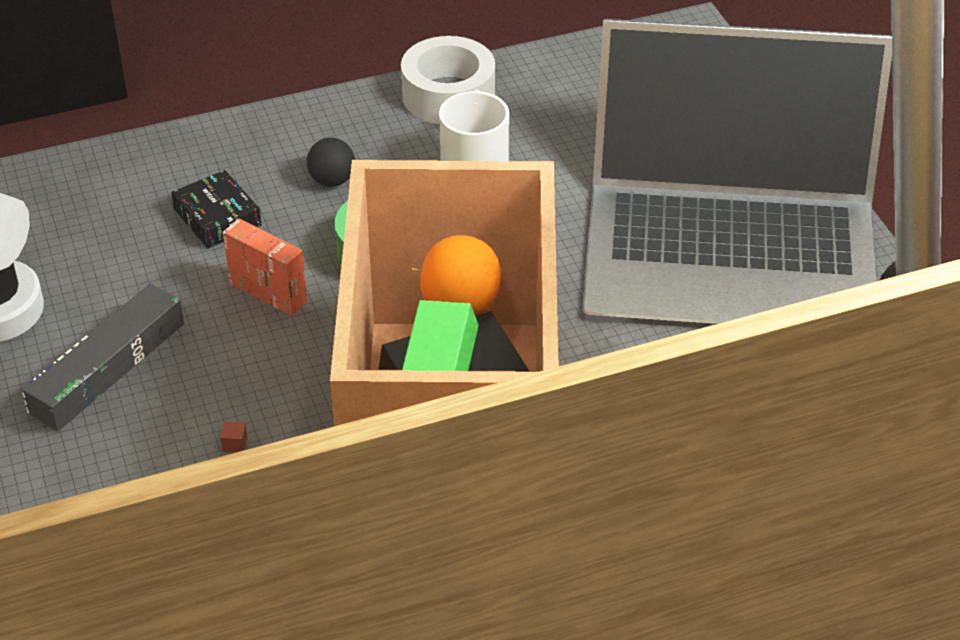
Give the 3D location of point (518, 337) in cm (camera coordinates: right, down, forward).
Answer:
(4.1, 1.9, 192.1)

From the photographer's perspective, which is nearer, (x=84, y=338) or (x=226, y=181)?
(x=84, y=338)

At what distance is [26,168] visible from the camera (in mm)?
2123

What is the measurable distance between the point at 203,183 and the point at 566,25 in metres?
1.955

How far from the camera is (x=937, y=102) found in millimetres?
1549

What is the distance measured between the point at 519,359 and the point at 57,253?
23.50 inches

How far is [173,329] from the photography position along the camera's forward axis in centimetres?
192.6

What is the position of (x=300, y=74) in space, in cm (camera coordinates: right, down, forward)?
(-37.5, -51.2, 376.7)

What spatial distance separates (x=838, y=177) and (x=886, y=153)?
1594mm

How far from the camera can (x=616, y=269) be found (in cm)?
198.2

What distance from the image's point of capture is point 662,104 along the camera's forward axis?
80.06 inches

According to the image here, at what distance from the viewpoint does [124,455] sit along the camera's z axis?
1.809m

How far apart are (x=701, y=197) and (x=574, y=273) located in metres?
0.188

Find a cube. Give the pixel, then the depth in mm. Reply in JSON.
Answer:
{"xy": [233, 437], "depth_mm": 1797}

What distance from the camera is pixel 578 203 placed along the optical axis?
81.82 inches

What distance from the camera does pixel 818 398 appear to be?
141.4 centimetres

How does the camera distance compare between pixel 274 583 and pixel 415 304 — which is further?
pixel 415 304

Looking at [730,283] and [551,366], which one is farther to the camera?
[730,283]
